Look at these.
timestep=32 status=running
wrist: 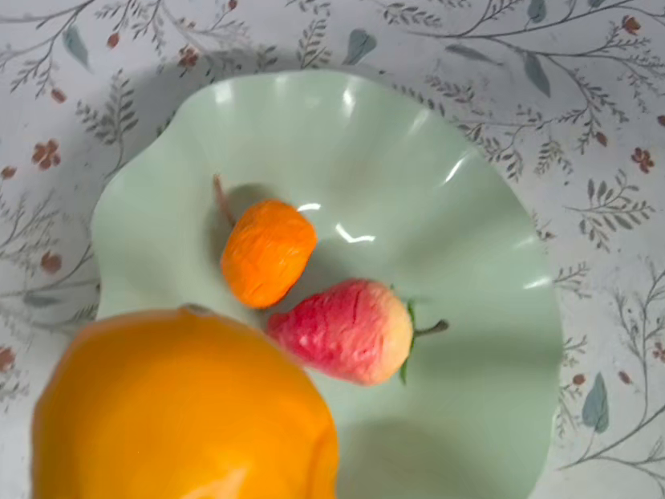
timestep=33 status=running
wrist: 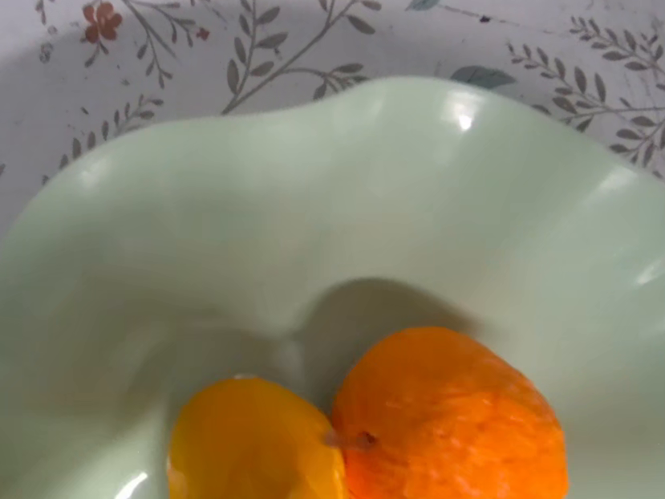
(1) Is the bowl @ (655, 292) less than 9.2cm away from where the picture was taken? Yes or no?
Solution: No.
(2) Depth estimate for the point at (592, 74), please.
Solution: 22cm, roughly.
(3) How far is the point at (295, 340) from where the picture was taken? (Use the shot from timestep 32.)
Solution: It's roughly 27cm from the lens.
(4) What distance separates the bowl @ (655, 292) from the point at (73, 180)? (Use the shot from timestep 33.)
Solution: I'd say 13cm.
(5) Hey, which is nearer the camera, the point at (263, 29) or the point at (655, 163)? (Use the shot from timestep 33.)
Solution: Looks like the point at (263, 29).
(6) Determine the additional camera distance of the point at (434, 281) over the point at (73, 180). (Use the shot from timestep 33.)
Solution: 6cm.
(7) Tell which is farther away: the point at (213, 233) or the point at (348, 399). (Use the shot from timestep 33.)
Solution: The farther one is the point at (348, 399).
